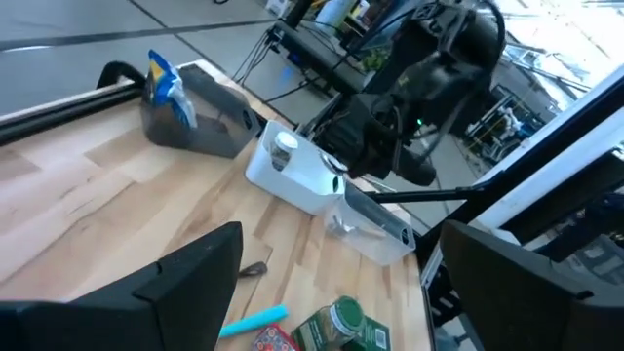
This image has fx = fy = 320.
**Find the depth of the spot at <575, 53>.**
3.80 m, roughly.

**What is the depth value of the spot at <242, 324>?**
That's 0.39 m.

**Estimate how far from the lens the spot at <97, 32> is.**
2.13 m.

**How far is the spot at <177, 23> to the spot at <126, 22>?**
Roughly 0.63 m in a straight line.

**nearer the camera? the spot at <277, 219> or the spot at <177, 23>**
The spot at <277, 219> is nearer the lens.

